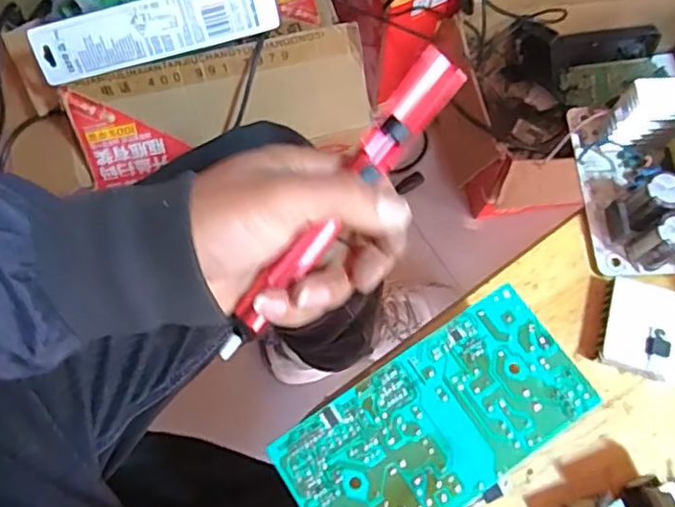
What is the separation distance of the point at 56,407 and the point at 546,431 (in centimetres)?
30.3

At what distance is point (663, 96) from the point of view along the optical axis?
36.2 centimetres

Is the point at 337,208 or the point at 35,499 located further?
the point at 35,499

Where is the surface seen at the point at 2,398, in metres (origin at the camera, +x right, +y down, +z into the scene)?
(-0.212, 0.092, 0.405)

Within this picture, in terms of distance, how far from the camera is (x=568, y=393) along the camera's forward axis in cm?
32.0

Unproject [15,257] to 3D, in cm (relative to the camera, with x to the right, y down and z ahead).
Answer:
(-13.7, 0.2, 27.1)

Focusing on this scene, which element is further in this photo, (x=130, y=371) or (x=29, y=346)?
(x=130, y=371)

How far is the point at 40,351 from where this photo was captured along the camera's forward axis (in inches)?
11.35

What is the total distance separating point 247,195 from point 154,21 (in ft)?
1.324

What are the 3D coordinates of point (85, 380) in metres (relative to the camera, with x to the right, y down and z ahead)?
(-0.163, 0.082, 0.417)

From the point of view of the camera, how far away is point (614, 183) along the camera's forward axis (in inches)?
15.63

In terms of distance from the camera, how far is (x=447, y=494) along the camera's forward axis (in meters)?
0.305

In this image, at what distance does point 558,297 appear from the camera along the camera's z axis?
14.92 inches

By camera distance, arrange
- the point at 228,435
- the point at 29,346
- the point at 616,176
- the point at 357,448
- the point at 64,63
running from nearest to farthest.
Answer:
the point at 29,346, the point at 357,448, the point at 616,176, the point at 64,63, the point at 228,435

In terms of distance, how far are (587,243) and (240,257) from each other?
0.213 metres

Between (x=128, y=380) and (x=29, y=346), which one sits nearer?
(x=29, y=346)

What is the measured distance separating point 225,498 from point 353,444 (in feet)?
1.295

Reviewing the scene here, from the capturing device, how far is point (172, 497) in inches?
25.84

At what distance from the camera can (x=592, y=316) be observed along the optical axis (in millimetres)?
373

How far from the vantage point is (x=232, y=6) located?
0.616 meters

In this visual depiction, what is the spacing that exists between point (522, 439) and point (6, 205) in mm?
257

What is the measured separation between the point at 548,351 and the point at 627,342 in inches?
2.23

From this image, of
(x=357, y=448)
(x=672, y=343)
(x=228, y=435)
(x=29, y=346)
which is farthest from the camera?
(x=228, y=435)
